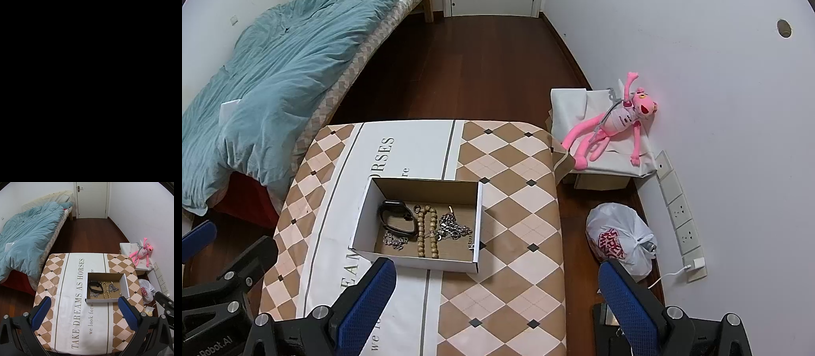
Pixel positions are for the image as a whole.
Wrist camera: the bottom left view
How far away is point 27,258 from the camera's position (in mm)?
381

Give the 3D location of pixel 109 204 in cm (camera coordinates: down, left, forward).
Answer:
(-183.5, -65.8, 174.8)

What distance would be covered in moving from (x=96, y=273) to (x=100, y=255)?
7.73 inches

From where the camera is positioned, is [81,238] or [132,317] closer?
[132,317]

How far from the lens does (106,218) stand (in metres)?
2.143

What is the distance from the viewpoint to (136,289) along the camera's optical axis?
14.99 inches

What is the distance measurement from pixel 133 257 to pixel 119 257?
48.6 cm

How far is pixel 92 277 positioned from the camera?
1.294 feet

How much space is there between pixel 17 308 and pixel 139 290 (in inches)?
49.01

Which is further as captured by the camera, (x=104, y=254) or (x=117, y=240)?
(x=117, y=240)

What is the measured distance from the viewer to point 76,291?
15.06 inches

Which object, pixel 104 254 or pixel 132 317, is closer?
pixel 132 317

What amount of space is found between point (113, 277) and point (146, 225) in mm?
937

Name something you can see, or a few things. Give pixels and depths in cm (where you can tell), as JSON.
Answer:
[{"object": "pink plush toy", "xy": [143, 251], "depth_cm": 78.2}, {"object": "beige bead string", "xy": [105, 291]}, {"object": "white door", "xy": [91, 199]}, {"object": "small sparkly bracelet", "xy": [94, 294]}, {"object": "blue duvet", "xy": [20, 240], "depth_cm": 39.5}, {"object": "silver chain", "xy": [113, 287]}]

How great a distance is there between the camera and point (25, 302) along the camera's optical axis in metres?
0.725

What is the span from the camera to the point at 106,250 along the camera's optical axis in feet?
4.074

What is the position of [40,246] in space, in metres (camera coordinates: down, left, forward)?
(-0.162, 0.321, 0.496)

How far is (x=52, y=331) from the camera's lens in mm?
260
